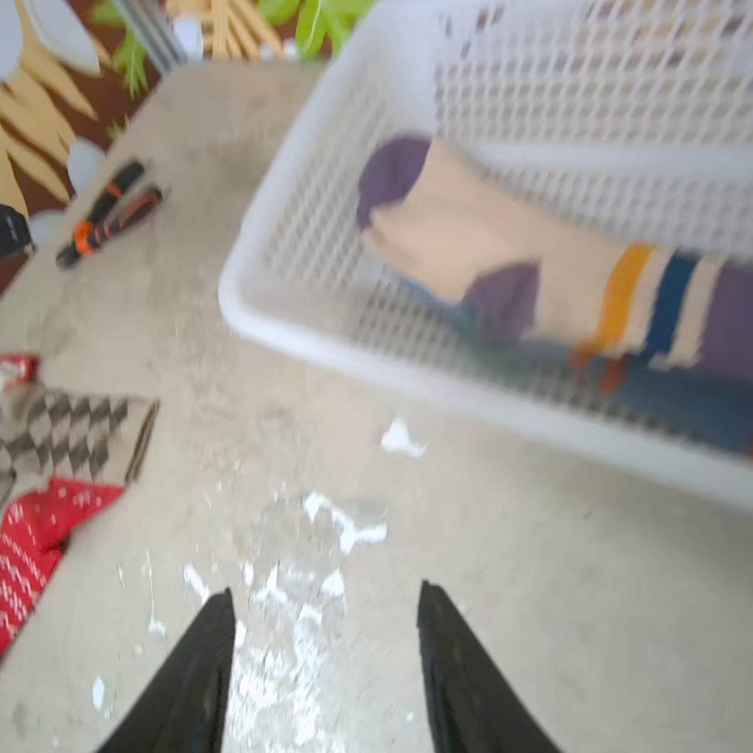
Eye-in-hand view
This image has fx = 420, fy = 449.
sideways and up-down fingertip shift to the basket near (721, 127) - right 0.25m, up 0.10m
